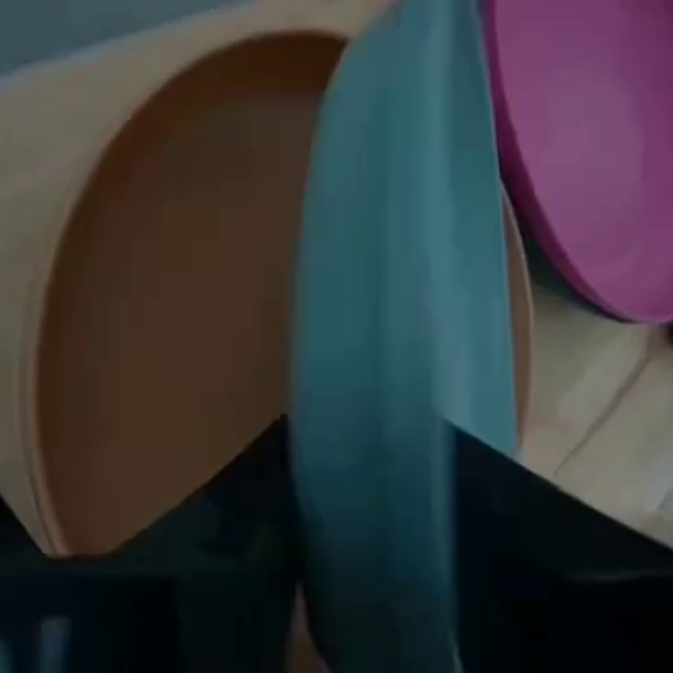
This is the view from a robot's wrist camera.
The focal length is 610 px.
(1) Which image half, right or left, should the arm drop a lid in so it shares a side with the part of the tan plate at (x=116, y=408)?
Solution: left
(2) In a list sorted by decreasing x-coordinate, would an object exactly at the image centre come after or before the pink plate at (x=602, y=81)?
Solution: after
